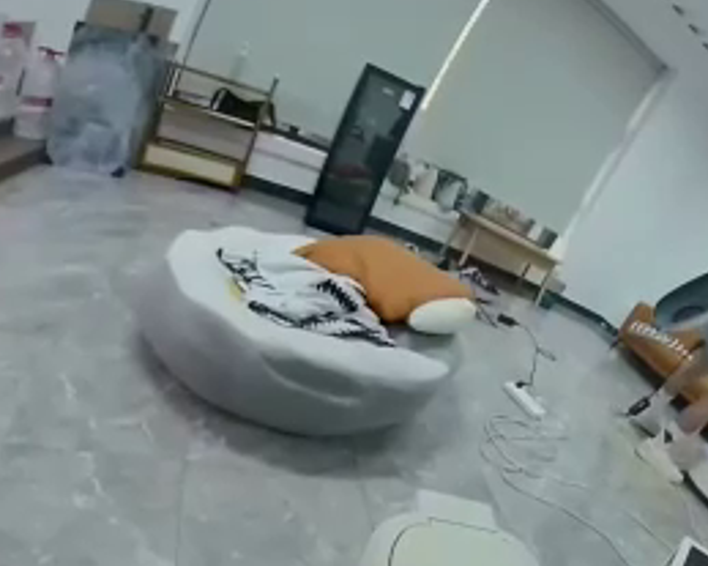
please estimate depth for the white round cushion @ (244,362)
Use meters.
0.95 m
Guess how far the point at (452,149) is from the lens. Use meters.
3.54 m
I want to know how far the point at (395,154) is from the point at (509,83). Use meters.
1.41 m
